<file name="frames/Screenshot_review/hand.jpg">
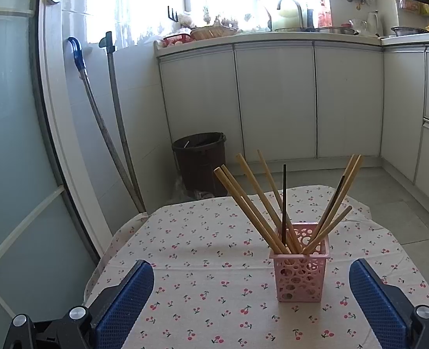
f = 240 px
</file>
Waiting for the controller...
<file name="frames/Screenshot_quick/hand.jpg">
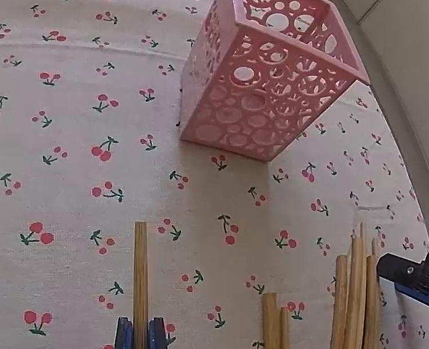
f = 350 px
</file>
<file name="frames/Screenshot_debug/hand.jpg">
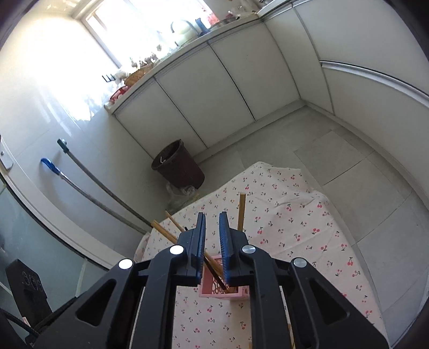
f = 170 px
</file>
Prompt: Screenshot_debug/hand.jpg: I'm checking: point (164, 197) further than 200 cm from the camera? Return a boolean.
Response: False

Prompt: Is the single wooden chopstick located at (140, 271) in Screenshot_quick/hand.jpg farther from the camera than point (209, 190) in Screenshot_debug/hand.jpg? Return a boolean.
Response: False

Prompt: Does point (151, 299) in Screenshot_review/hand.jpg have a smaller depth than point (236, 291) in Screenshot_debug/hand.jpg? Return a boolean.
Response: False

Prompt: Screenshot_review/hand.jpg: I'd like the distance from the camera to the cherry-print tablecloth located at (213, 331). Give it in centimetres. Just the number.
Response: 29.2

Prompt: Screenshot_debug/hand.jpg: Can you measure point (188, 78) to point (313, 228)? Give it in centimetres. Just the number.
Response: 100.5

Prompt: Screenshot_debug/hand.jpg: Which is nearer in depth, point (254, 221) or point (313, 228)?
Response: point (313, 228)

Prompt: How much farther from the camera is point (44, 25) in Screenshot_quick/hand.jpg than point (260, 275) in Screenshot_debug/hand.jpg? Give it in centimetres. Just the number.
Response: 17.6

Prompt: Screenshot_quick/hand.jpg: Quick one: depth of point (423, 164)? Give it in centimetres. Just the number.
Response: 77.1

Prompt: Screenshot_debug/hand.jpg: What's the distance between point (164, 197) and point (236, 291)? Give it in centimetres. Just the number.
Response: 98.0

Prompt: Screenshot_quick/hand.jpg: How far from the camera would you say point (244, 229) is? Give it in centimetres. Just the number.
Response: 21.7

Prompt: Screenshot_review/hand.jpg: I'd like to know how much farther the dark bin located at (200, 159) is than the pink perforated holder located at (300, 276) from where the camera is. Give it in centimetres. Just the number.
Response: 76.7

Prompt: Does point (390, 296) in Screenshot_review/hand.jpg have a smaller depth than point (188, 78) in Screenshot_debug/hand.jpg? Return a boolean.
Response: True

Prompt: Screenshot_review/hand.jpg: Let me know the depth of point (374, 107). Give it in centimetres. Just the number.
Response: 107.5

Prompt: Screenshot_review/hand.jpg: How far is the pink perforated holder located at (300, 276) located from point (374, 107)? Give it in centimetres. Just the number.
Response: 120.3

